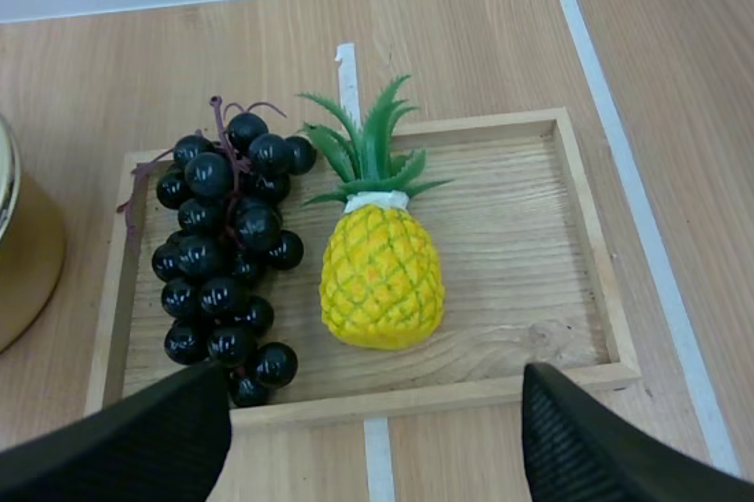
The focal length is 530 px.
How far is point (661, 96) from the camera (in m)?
0.347
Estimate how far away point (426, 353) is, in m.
0.271
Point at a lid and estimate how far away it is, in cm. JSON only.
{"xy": [7, 162], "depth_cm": 24.7}
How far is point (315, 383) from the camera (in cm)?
26.6
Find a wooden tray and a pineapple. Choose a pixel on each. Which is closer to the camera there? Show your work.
Wooden tray: pixel (533, 292), depth ~ 28.4 cm
Pineapple: pixel (381, 292), depth ~ 22.5 cm
Compare the depths: 22.5 < 28.4
Closer to the camera: pineapple
